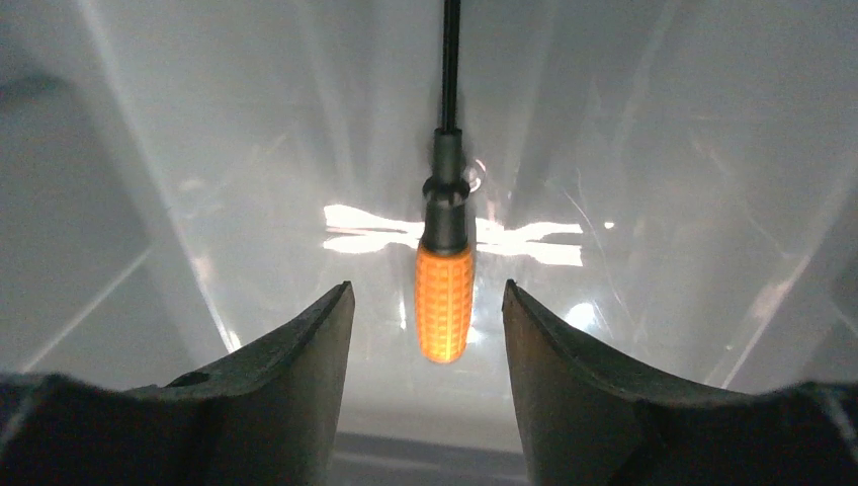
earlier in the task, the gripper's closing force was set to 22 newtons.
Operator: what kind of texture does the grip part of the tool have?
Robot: it's covered in a grid of small raised bumps.
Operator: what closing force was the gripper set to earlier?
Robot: it was set to 22 newtons.
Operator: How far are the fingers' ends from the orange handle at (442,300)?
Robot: approximately 1.6 cm
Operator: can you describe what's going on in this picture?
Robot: a tool with an orange and black handle and a thin dark shaft is lying on a shiny grey surface. two dark gripper fingers come in from the bottom corners, on either side of the handle's end. bright reflections of light show on the surface around it.
